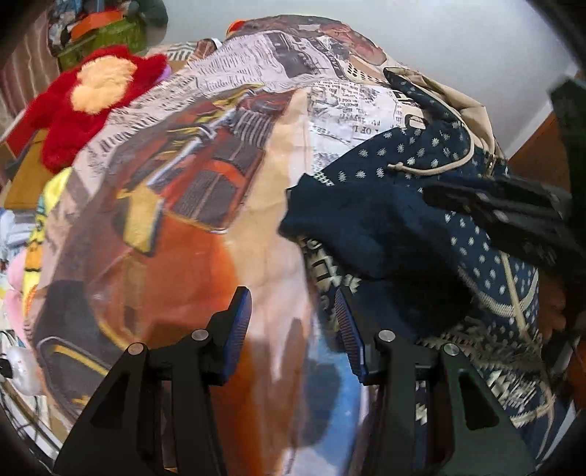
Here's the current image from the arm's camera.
The camera sees point x=268, y=173 at a depth of 22 cm.
A string stretched from point x=154, y=328 to point x=268, y=173 would measure 17 cm.
Between point x=199, y=254 and point x=325, y=337, the one more in the foreground is point x=199, y=254.
Comparing point x=154, y=328 and point x=232, y=180, the smaller distance from the camera belongs to point x=154, y=328.
